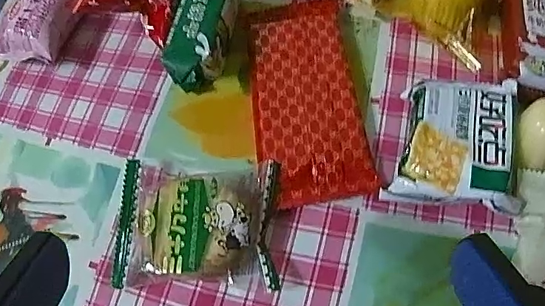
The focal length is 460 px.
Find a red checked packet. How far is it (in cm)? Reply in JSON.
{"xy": [307, 117], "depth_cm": 23.1}
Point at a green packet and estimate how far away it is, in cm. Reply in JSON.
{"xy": [205, 21], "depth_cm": 22.9}
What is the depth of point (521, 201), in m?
0.191
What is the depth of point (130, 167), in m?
0.226
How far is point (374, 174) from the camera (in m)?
0.219
